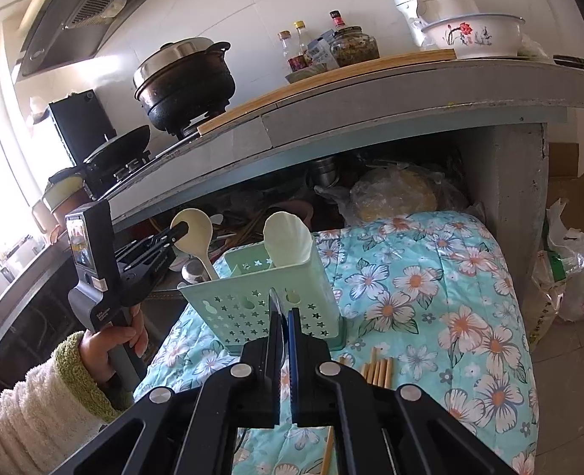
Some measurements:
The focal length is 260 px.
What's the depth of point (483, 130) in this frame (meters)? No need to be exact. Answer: Approximately 0.36 m.
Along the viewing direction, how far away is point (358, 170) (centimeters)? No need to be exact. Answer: Approximately 77 cm.
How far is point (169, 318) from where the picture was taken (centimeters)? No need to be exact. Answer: Approximately 116 cm.
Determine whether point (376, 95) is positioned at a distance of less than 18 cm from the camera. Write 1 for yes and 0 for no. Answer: 0
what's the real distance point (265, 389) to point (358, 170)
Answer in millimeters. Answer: Approximately 767 mm.
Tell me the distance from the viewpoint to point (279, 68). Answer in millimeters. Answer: Approximately 789 mm.
